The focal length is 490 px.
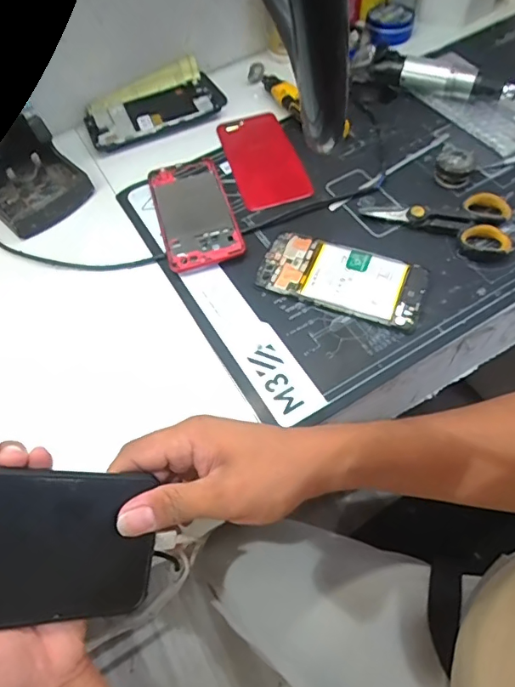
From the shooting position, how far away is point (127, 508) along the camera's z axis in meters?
0.283

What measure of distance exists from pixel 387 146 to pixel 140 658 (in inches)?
40.68

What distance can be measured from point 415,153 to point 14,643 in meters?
0.537

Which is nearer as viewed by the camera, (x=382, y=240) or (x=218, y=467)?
(x=218, y=467)

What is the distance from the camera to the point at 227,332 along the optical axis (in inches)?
17.06

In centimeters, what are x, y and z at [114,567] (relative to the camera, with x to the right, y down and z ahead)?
(-8.3, 12.9, 28.2)

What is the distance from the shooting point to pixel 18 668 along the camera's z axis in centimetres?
24.1

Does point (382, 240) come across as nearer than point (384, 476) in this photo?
No

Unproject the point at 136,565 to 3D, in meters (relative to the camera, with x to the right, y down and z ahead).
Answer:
(-0.072, 0.131, 0.289)

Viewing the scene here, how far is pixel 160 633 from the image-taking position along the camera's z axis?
1004 mm

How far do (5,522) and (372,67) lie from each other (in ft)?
1.875

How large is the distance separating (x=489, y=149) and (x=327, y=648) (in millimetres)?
534

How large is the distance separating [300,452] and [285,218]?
267mm

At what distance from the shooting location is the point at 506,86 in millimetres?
513

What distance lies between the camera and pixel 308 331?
1.413 feet

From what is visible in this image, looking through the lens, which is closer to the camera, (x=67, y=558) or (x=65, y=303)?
(x=67, y=558)

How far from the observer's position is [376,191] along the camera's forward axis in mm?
500

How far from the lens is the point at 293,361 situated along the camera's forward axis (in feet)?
1.360

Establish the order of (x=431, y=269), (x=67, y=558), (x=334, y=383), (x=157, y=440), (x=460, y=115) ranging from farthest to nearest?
(x=460, y=115) → (x=431, y=269) → (x=334, y=383) → (x=157, y=440) → (x=67, y=558)

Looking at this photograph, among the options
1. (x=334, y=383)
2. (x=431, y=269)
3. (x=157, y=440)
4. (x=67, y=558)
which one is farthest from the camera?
(x=431, y=269)

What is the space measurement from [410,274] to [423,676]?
36.1 centimetres

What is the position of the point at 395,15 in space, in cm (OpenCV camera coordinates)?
(17.4, -41.2, 61.4)

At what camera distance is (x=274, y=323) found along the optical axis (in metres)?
0.436
